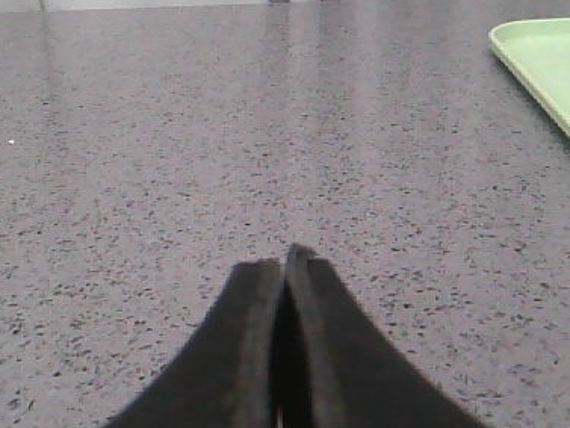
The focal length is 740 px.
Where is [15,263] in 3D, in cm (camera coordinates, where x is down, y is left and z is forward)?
(1.9, 10.2, 28.6)

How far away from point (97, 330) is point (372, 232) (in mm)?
110

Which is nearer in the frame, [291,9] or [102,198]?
[102,198]

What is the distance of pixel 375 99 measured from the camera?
41.8 cm

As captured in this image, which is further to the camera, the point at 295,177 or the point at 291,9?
the point at 291,9

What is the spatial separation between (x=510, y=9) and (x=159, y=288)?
0.42 m

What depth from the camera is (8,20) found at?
23.72 inches

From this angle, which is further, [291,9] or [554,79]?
[291,9]

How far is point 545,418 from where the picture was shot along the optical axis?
0.21 metres

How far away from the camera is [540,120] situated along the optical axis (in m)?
0.38

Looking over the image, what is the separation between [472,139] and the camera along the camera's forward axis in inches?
14.32

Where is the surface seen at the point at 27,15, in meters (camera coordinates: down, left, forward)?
(-0.167, 0.217, 0.614)

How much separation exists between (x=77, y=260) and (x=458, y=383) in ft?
0.48

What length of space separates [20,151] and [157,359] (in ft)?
0.61

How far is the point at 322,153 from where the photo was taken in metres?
0.36

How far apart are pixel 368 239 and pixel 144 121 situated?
0.17 m

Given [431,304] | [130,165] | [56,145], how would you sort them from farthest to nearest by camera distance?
[56,145], [130,165], [431,304]

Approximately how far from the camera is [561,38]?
0.49 metres

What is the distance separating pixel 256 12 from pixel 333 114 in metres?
0.23

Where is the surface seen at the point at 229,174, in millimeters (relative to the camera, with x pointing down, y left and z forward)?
(-18, 26, 344)

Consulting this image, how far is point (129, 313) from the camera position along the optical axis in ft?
0.84

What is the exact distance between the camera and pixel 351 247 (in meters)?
0.28

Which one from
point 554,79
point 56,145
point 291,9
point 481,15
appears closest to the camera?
point 56,145
